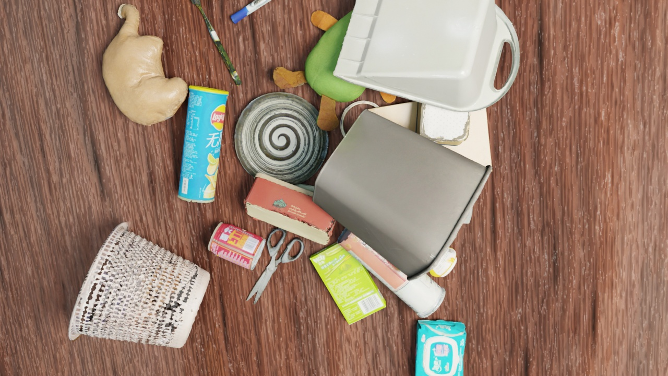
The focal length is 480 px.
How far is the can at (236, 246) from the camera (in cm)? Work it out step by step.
Edges: (211, 234), (260, 255)
True span parallel to the image plane ≈ 10.3 cm
Apparent span = √((260 − 211)² + (255 − 234)²) = 53 px
Depth = focal length × true span ÷ apparent span = 480 × 10.3 ÷ 53 = 93.3 cm
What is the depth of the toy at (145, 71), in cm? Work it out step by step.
Edges: (118, 8), (176, 111)
True span parallel to the image plane ≈ 21.9 cm
Apparent span = √((176 − 118)² + (111 − 8)²) = 118 px
Depth = focal length × true span ÷ apparent span = 480 × 21.9 ÷ 118 = 89.1 cm
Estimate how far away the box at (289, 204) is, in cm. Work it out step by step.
Edges: (249, 191), (334, 224)
True span parallel to the image plane ≈ 16.9 cm
Apparent span = √((334 − 249)² + (224 − 191)²) = 91 px
Depth = focal length × true span ÷ apparent span = 480 × 16.9 ÷ 91 = 89.1 cm
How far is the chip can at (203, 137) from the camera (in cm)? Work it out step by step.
Edges: (209, 87), (193, 202)
True span parallel to the image plane ≈ 21.7 cm
Apparent span = √((209 − 193)² + (202 − 87)²) = 116 px
Depth = focal length × true span ÷ apparent span = 480 × 21.7 ÷ 116 = 89.8 cm
